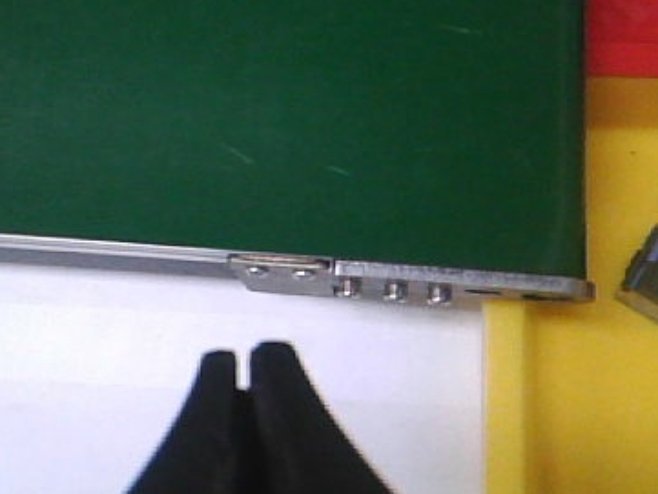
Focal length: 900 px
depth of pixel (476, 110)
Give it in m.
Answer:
0.295m
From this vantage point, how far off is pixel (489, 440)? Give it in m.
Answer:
0.314m
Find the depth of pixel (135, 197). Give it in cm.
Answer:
29.0cm
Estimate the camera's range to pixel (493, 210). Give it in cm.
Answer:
28.9cm
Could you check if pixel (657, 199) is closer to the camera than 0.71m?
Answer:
yes
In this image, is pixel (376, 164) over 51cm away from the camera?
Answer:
no
